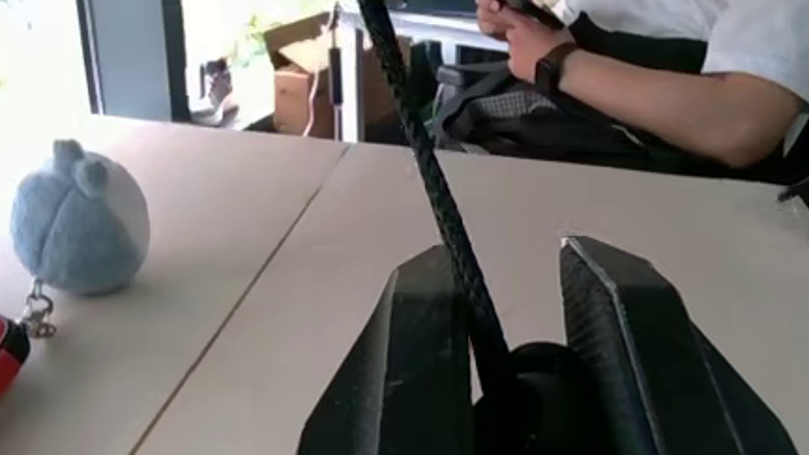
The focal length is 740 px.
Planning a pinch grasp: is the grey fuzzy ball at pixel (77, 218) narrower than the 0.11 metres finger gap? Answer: yes
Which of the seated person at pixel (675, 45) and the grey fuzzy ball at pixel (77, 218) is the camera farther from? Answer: the seated person
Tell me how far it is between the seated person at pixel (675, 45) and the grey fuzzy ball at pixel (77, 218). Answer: approximately 71.8 centimetres
